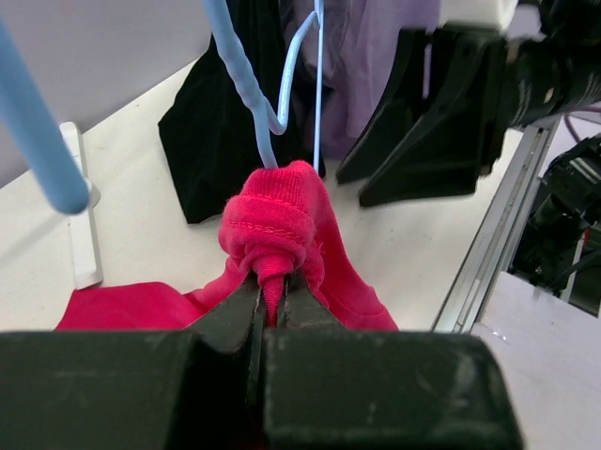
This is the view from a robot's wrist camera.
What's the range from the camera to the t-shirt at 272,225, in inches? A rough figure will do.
around 5 in
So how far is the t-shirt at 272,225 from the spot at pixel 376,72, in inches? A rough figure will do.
around 13 in
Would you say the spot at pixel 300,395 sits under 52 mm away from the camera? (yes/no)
yes
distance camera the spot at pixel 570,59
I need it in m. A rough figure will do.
around 0.25 m
